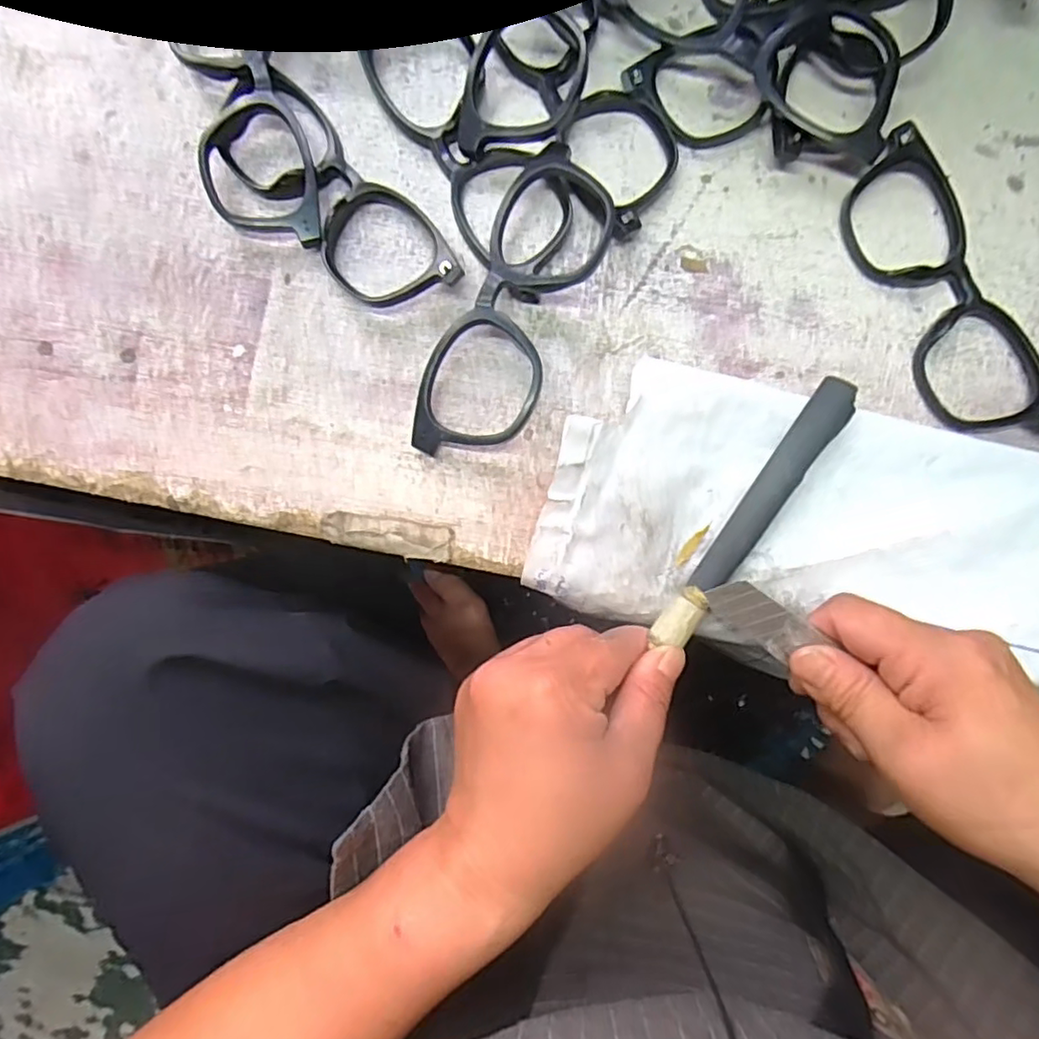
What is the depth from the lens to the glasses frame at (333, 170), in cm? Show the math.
Edges: (224, 112), (412, 299)
Physical size across the view: about 11.4 cm
Size in the image = sqrt((412 - 224)^2 + (299 - 112)^2) = 265 px
Focal length: about 630 px
Distance = focal length * physical size / size in the image = 630 * 11.4 / 265 = 27.1 cm
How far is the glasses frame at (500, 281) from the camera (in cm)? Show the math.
Edges: (570, 161), (433, 456)
Physical size across the view: about 13.8 cm
Size in the image = sqrt((570 - 433)^2 + (456 - 161)^2) = 325 px
Distance = focal length * physical size / size in the image = 630 * 13.8 / 325 = 26.8 cm
